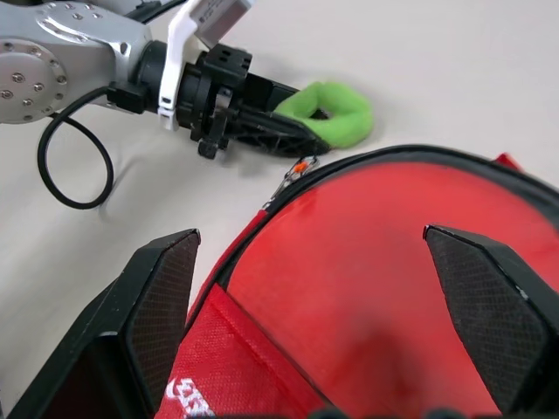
depth check: the surface at [289, 168] vs the surface at [296, 207], which is farther
A: the surface at [289, 168]
B: the surface at [296, 207]

A

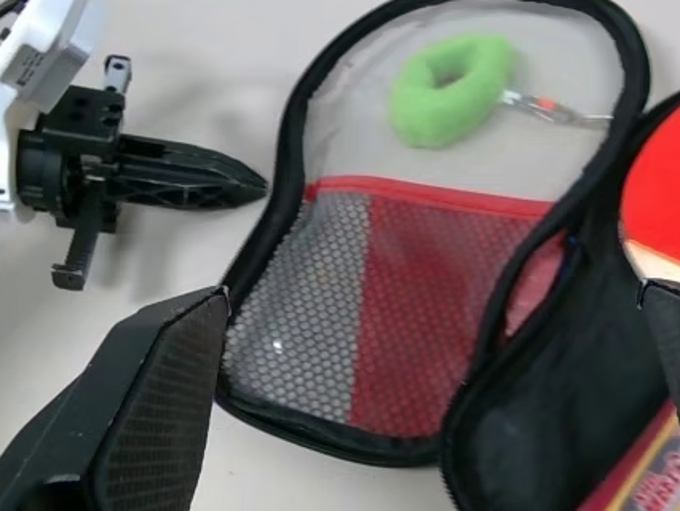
depth check: the surface at [663, 253] vs the surface at [18, 460], which is farther
A: the surface at [18, 460]
B: the surface at [663, 253]

B

